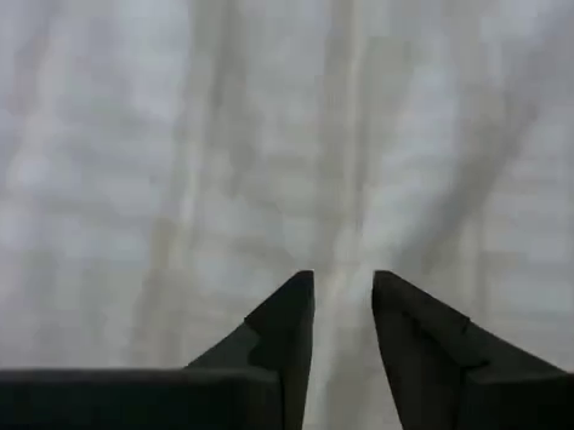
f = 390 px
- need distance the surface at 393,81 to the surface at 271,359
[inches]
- Approx. 7.3 inches.
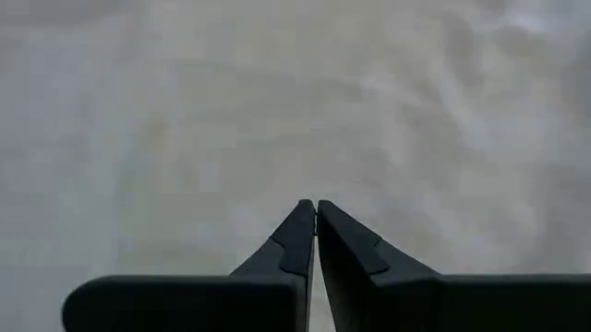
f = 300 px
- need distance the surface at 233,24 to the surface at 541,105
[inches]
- Approx. 7.8 inches.
